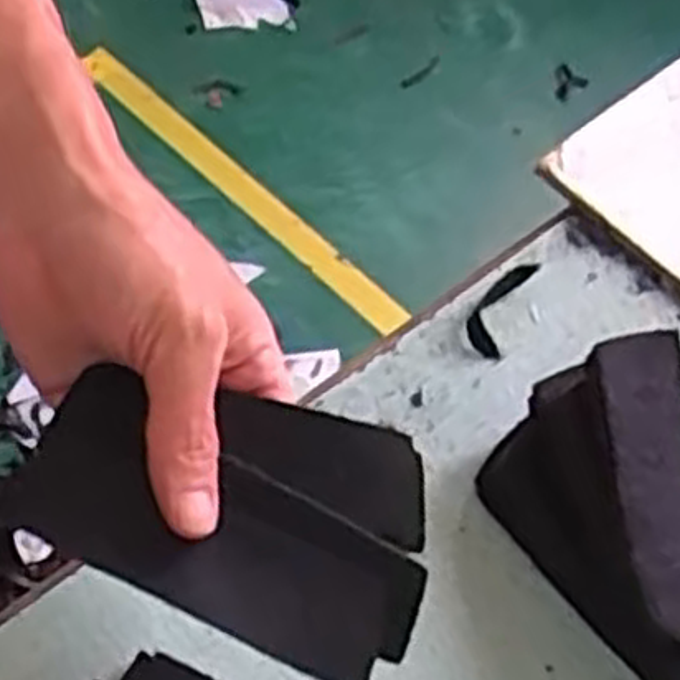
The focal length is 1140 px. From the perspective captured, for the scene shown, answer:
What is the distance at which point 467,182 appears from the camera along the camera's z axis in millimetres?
1617

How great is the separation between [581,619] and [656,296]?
0.158m

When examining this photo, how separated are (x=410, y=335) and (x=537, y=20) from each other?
4.565 feet

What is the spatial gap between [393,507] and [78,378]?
11.2 cm

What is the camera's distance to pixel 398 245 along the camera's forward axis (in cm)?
152.4

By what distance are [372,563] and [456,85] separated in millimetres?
1413

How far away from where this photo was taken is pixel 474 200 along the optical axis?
160.6 cm

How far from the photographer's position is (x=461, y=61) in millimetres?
1723

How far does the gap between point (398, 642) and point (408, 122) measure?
4.428 ft

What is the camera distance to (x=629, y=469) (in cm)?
41.0

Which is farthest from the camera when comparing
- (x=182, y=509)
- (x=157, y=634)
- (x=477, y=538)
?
(x=477, y=538)

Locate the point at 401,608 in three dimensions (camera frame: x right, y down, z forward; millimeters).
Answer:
(19, 84, 354)

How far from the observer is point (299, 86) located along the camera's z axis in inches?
65.62

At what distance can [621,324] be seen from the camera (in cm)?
51.0

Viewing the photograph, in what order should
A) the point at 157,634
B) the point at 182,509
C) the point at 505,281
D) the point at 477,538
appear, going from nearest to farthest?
the point at 182,509
the point at 157,634
the point at 477,538
the point at 505,281

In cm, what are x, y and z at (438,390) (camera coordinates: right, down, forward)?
(3.9, 2.2, 47.5)

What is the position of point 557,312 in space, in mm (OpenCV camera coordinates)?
(92, -10, 507)

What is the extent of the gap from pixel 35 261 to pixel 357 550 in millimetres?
136

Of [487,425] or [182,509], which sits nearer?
[182,509]

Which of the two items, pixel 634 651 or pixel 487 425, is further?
pixel 487 425

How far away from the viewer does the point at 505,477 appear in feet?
1.432

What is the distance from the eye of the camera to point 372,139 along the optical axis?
5.326ft

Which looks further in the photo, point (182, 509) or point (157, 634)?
point (157, 634)
